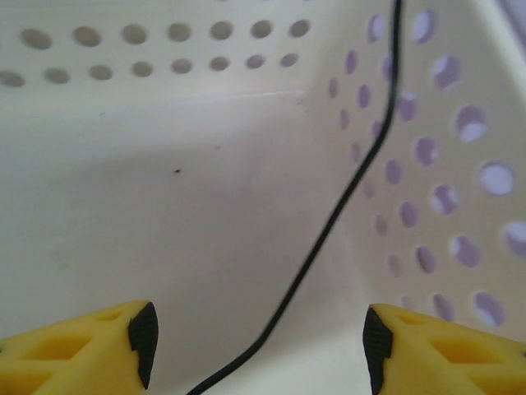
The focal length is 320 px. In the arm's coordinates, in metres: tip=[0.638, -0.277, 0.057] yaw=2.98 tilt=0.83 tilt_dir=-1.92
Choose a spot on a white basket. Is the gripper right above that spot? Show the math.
White basket: pixel (182, 189)
Where the gripper would land: (245, 319)
Offset right in the picture ≈ -0.027 m
Offset up in the picture ≈ 0.047 m
Picture right, in the arm's axes = (cos(yaw), sin(yaw)) = (cos(2.98), sin(2.98)) = (-0.987, 0.161)
Picture up, in the arm's axes = (-sin(yaw), cos(yaw)) = (-0.161, -0.987)
Move = offset right × picture right + offset up × picture up = -0.027 × (-0.987, 0.161) + 0.047 × (-0.161, -0.987) = (0.019, -0.051) m
Goal = tip + move = (0.638, -0.277) + (0.019, -0.051) = (0.657, -0.328) m
Length of the move = √(0.019² + (-0.051)²) = 0.054 m
Lined up (within 0.02 m)? 0.054 ≥ 0.02, so no
